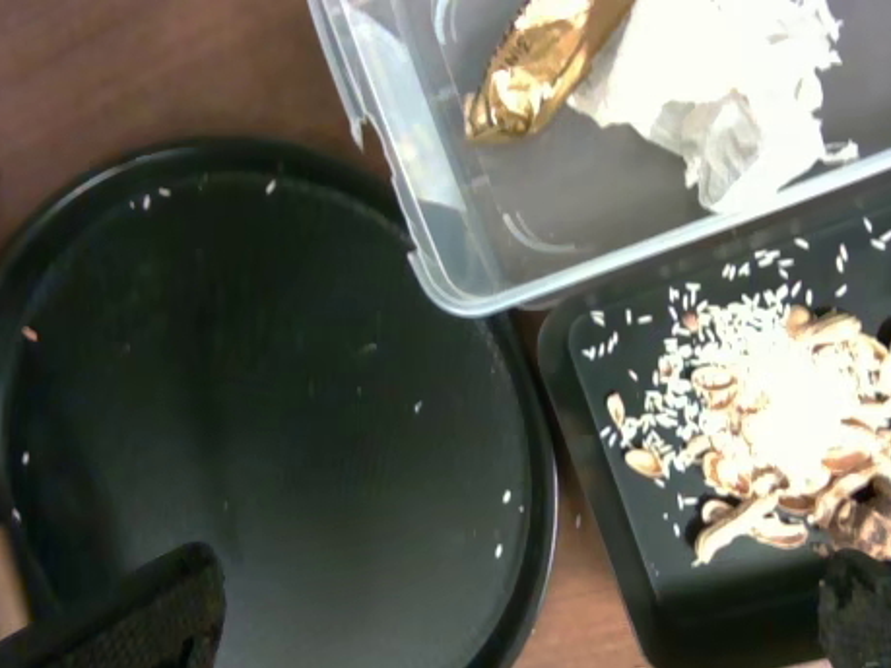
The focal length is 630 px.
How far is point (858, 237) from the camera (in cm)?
28.9
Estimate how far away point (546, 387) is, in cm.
31.5
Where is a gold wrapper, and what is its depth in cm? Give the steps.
Location: (556, 37)
Edge pixels: (505, 37), (575, 86)
Apparent span = √((575 - 505)² + (86 - 37)²) = 85 px
Actual span ≈ 3.8 cm
Depth = focal length × actual span / apparent span = 630 × 3.8 / 85 = 28.2 cm
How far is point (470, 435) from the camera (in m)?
0.331
